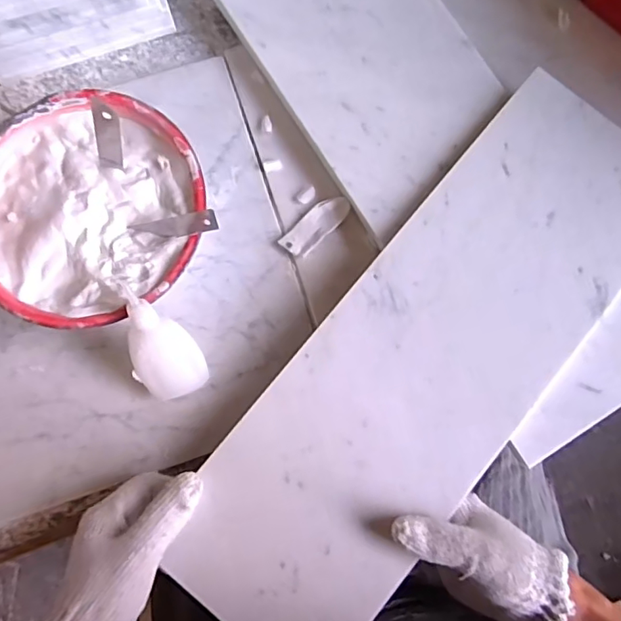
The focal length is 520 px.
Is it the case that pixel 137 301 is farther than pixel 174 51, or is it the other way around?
pixel 174 51

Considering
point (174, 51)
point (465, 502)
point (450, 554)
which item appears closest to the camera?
point (450, 554)

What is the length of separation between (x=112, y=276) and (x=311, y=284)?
0.14 meters

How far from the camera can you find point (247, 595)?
35.2 cm

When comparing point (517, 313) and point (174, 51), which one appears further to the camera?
point (174, 51)

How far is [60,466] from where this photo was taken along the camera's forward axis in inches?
15.45

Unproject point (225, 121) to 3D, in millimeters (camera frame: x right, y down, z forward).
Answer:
(-70, -155, 426)

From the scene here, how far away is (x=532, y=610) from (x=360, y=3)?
460 mm

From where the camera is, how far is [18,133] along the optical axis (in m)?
0.38

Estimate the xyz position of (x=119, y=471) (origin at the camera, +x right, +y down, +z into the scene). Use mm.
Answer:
(-140, 118, 388)

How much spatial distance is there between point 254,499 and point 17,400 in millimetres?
196

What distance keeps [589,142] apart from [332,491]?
32.6 centimetres

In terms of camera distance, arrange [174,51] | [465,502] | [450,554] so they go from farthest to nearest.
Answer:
[174,51]
[465,502]
[450,554]

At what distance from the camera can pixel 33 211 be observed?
37.2 centimetres

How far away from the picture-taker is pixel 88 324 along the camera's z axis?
0.35 meters

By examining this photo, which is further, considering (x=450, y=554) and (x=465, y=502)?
(x=465, y=502)

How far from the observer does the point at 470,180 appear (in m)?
0.39

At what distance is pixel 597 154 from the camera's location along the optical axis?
1.298 ft

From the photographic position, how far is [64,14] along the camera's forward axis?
0.40 m

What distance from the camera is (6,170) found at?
0.38 metres

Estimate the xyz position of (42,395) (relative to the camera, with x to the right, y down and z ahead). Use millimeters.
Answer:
(-202, 64, 399)

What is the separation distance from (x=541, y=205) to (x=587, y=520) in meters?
1.01

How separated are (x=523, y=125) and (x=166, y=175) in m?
0.27
